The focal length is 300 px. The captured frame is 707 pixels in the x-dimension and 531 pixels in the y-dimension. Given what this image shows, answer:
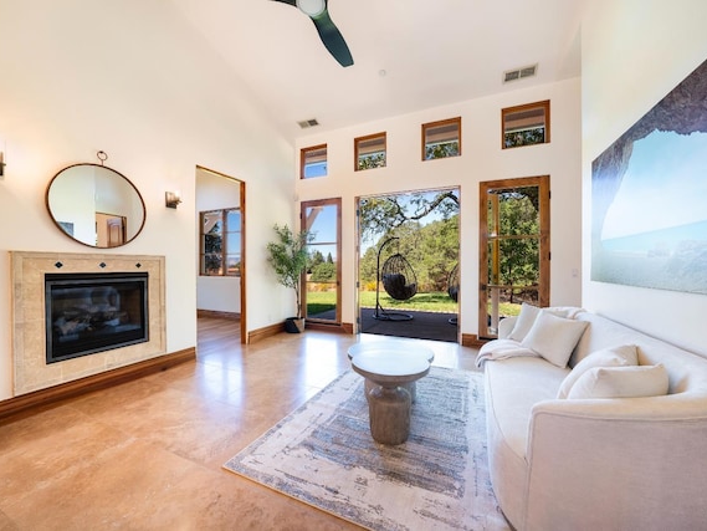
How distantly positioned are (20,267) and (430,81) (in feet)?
16.3

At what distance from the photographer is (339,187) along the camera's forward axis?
17.9 feet

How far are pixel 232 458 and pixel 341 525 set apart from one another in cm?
86

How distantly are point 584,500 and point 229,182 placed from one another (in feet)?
22.6

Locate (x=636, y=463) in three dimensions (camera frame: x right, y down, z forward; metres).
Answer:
(1.04, 0.73, 1.10)

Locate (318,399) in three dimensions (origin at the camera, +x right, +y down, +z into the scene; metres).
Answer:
(-0.32, 1.22, 2.73)

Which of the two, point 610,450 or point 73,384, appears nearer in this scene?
point 610,450

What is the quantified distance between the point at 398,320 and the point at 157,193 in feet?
16.6

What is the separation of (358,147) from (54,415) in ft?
16.9

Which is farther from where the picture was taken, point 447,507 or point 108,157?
point 108,157

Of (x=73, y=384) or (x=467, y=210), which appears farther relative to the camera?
(x=467, y=210)

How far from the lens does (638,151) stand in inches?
77.4

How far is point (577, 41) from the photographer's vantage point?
337cm

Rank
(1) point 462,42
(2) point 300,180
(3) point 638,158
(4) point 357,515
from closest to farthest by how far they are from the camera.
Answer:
(4) point 357,515
(3) point 638,158
(1) point 462,42
(2) point 300,180

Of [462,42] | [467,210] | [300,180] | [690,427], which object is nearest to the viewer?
[690,427]

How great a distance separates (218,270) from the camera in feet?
22.4

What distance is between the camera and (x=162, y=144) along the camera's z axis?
3.60m

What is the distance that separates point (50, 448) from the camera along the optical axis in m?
2.06

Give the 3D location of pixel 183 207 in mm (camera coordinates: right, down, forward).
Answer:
(-2194, -752, 3861)

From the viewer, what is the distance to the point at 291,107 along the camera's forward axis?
198 inches

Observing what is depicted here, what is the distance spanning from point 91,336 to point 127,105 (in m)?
2.48

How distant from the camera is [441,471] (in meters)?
1.78

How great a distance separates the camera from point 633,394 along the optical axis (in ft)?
4.15
